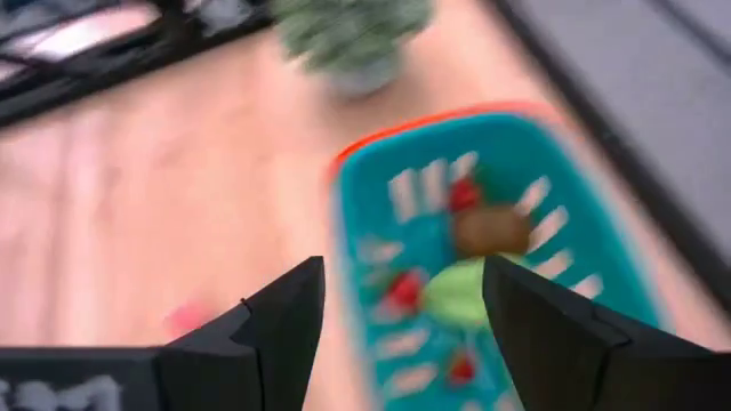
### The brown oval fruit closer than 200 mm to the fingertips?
Yes.

